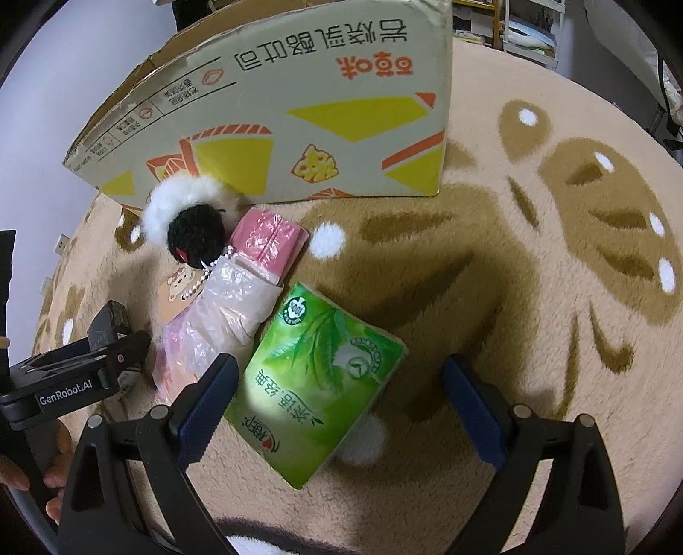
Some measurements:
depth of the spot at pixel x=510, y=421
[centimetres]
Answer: ~6.1 centimetres
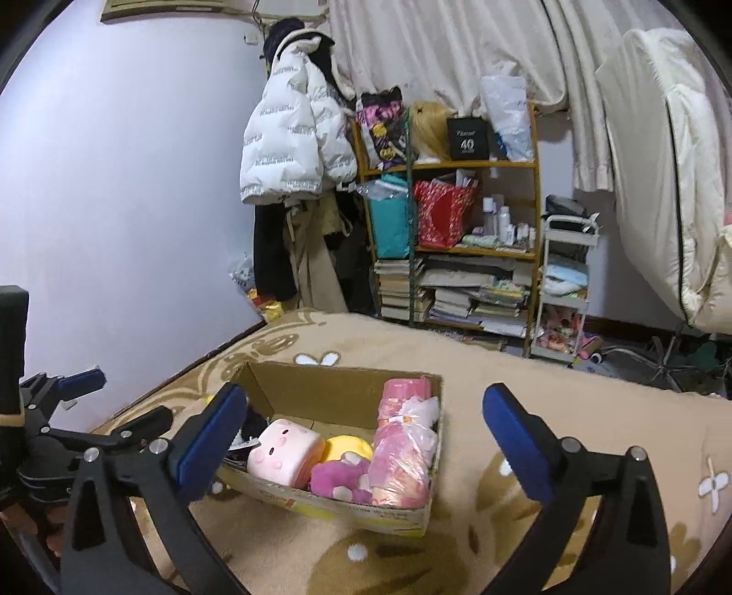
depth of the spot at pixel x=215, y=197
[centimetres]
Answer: ~112.2 centimetres
